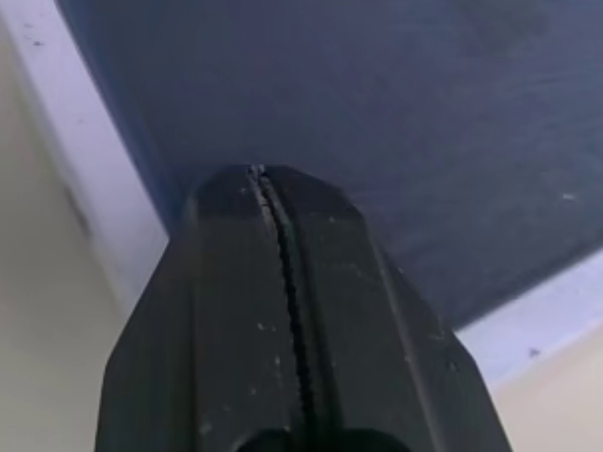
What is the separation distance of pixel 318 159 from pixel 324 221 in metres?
0.024

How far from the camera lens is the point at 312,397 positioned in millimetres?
65

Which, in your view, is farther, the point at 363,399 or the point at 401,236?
the point at 401,236

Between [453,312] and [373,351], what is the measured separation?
0.131ft

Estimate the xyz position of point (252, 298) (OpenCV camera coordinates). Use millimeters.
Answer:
(-4, 6, 70)

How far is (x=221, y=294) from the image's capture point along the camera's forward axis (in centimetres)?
6.9

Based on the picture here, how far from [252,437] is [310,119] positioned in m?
0.052

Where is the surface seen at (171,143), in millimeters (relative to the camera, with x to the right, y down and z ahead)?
(-16, -10, 96)

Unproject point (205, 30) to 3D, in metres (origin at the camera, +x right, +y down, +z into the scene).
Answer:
(-0.012, -0.025, 0.099)

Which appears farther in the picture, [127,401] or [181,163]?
[181,163]

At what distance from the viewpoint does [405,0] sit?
4.24 inches

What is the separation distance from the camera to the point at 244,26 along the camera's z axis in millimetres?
101

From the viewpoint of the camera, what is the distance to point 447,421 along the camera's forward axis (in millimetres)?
66

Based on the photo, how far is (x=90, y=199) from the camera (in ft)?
0.299

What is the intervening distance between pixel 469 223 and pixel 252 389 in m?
0.052

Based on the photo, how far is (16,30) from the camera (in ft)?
0.294

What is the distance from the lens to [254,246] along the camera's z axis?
0.247 feet

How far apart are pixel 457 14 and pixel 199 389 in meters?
0.070

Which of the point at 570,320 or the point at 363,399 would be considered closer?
the point at 363,399

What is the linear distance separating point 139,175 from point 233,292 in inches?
1.14

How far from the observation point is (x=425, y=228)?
0.343 feet
